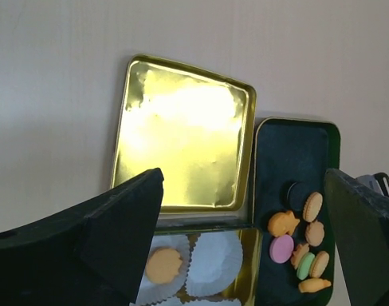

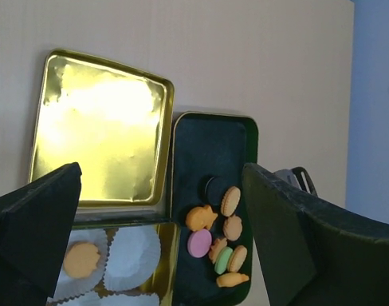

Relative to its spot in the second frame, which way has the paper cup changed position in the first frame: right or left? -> Right
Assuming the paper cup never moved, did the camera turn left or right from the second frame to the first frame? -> Left
